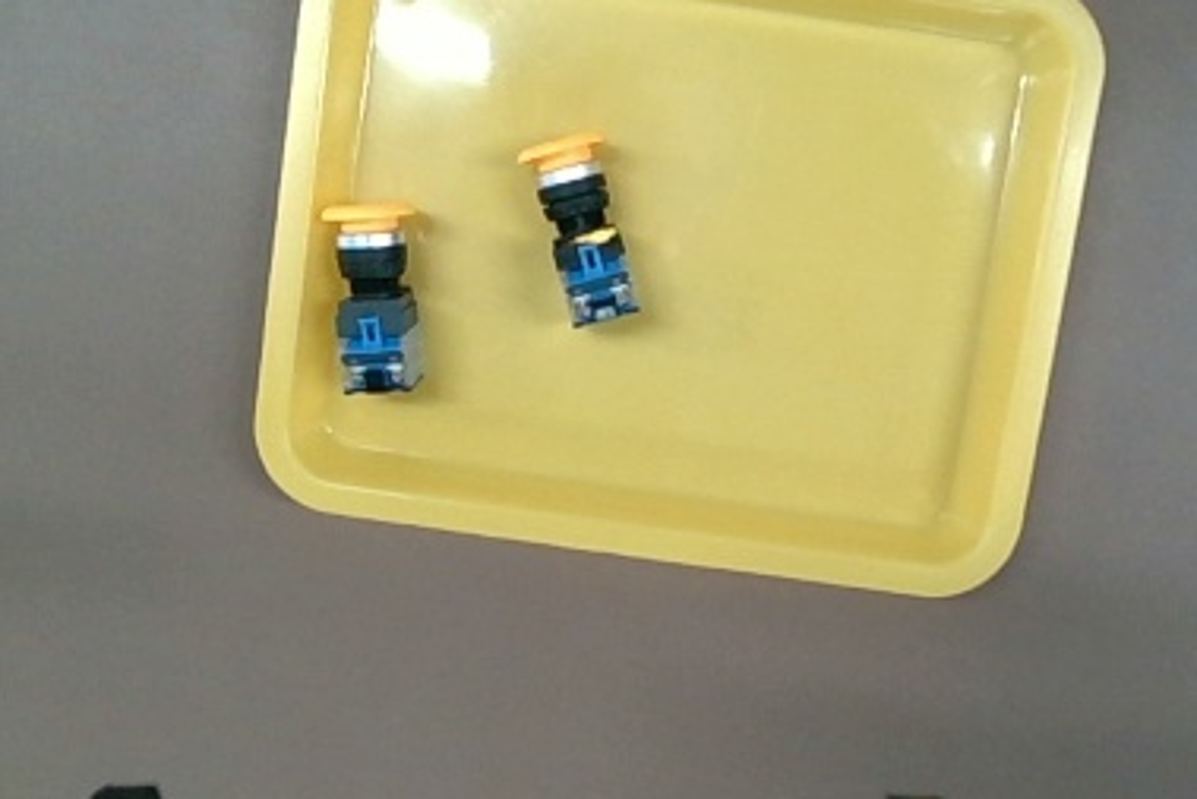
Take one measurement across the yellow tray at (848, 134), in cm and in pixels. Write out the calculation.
Physical span: about 33.5 cm
Edge pixels: (281, 186), (1059, 297)
Span in the image = sqrt((1059 - 281)^2 + (297 - 186)^2) = 786 px
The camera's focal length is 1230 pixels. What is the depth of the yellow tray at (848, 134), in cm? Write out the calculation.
Distance from the camera = focal length * physical span / span in the image = 1230 * 33.5 / 786 = 52.4 cm
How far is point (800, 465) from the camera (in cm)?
55.4
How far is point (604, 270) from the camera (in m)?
0.507
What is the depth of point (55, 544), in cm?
56.1
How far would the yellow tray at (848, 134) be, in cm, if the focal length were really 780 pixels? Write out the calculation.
Distance from the camera = focal length * physical span / span in the image = 780 * 33.5 / 786 = 33.2 cm
